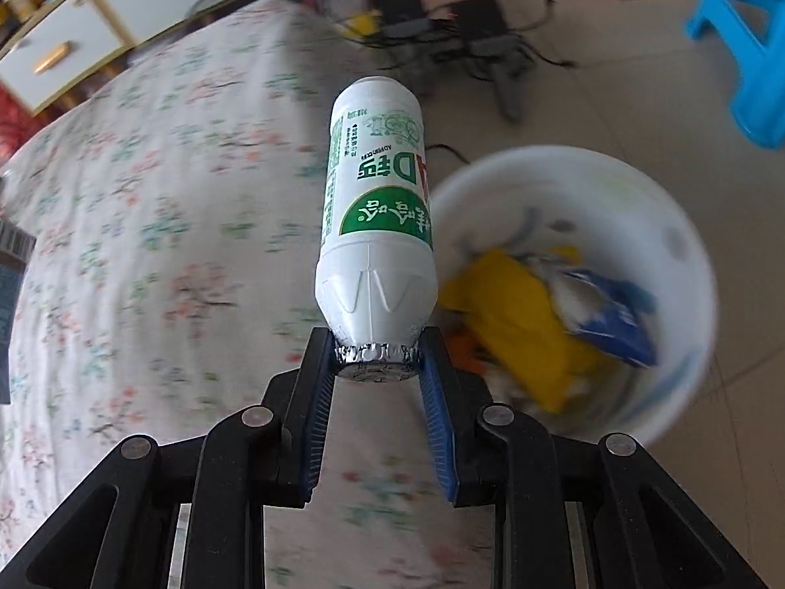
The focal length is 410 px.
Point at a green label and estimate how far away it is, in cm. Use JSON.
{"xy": [387, 208], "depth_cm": 12.3}
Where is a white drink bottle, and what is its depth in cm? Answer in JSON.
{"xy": [376, 279], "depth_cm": 11.2}
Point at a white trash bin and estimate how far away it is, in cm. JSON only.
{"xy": [527, 198], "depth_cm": 26.8}
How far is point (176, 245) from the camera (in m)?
0.255
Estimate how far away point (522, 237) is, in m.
0.313
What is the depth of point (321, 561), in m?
0.145
